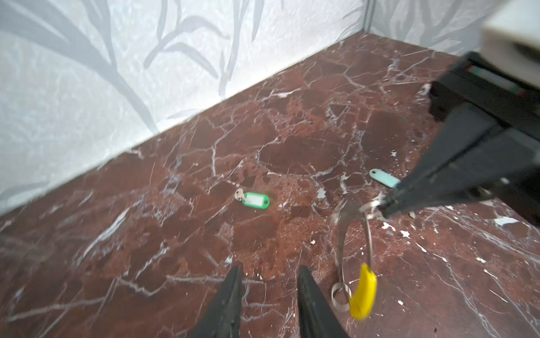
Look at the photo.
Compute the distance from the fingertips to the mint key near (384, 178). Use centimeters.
29.6cm

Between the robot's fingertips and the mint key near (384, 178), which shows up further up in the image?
the mint key near (384, 178)

